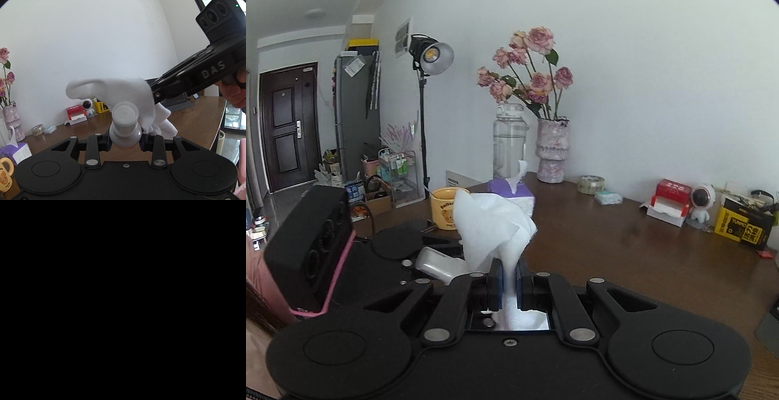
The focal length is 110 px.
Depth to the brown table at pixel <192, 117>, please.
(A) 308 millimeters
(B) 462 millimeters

(B) 462 millimeters

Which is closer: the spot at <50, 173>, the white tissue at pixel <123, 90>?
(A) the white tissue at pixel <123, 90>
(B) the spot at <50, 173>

(B) the spot at <50, 173>

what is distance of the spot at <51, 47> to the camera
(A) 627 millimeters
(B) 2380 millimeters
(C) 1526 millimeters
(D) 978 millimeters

(A) 627 millimeters

